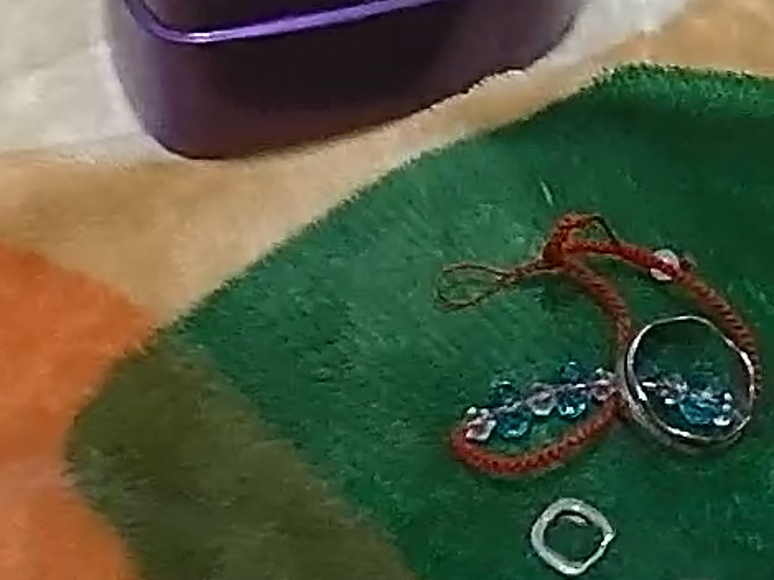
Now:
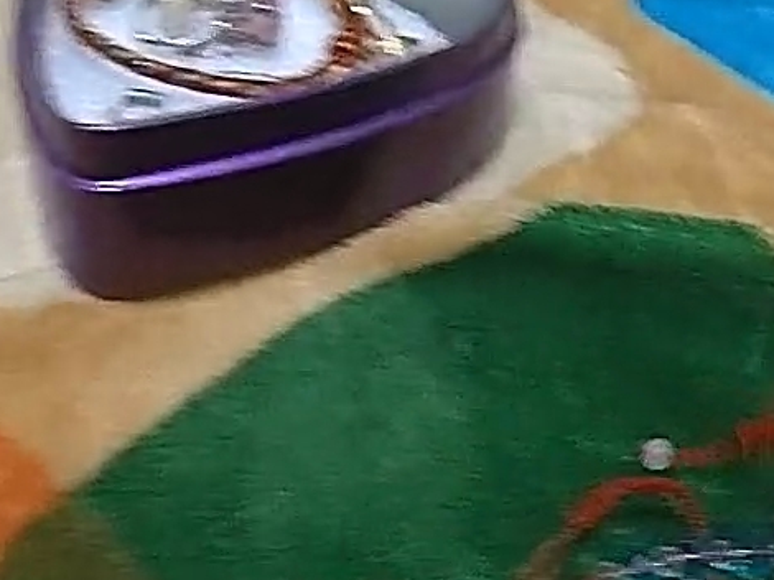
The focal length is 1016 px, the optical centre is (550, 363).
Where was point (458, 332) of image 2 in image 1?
[543, 182]
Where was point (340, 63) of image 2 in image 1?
out of view
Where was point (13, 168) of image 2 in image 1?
[96, 53]
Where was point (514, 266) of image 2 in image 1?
[594, 121]
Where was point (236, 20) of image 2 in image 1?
out of view
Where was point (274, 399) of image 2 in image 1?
[365, 243]
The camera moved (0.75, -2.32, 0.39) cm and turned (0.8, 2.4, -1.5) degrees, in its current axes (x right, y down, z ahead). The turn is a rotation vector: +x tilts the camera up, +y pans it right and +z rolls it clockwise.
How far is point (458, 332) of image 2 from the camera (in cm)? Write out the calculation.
Match in image 1: (543, 182)
Lens distortion: small
With the camera's turn undone = (543, 182) rotated by (-0.8, -2.4, 1.5) degrees = (505, 196)
Disparity in y = 196 - 332 = -136 px
Pixels from centre = 196 - 363 = -167 px
Depth = (focal length * move down - pixels from centre * move ahead) / disparity = (1016 * (-2.32) - (-167) * 0.39) / (-136) = (-2357.12 - (-65.13)) / (-136) = -2291.99 / (-136) = 16.9 cm
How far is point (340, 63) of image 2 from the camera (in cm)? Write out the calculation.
Match in image 1: out of view, so can't triangulate
Depth ≈ 17.7 cm
